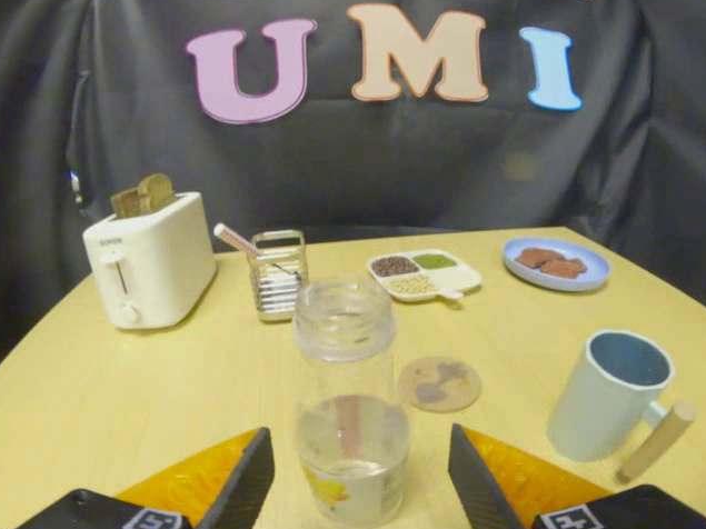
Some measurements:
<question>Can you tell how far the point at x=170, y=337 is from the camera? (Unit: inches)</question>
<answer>16.7 in.</answer>
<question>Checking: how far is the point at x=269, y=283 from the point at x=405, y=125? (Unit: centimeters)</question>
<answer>56.6 cm.</answer>
